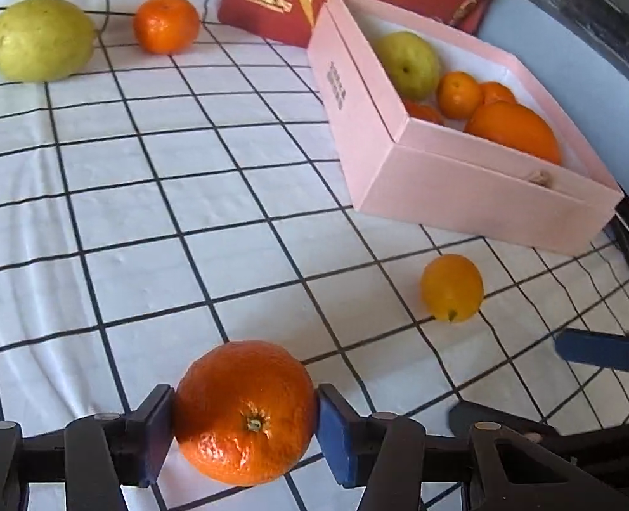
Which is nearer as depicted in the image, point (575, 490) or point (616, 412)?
point (575, 490)

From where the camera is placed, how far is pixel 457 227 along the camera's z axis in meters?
0.290

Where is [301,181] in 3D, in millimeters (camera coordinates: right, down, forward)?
(-7, -42, 271)

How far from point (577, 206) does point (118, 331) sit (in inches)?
11.45

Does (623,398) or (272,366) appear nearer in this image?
(272,366)

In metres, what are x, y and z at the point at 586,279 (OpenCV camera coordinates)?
(0.212, 0.015, 0.323)

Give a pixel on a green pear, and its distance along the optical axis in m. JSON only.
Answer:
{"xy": [42, 40], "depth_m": 0.223}

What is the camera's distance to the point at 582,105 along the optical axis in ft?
1.274

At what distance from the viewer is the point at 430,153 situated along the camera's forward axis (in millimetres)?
241

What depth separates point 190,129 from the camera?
270 millimetres

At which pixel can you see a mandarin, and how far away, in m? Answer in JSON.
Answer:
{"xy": [167, 25], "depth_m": 0.293}

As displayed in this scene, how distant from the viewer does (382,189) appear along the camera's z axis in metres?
0.256

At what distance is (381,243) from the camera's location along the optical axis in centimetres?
26.1

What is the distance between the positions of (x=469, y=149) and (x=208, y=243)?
0.145 m

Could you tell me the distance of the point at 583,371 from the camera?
0.844ft

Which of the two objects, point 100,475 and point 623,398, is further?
point 623,398

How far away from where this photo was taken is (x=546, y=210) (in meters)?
0.288

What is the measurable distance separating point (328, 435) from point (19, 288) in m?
0.140

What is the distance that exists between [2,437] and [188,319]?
0.119m
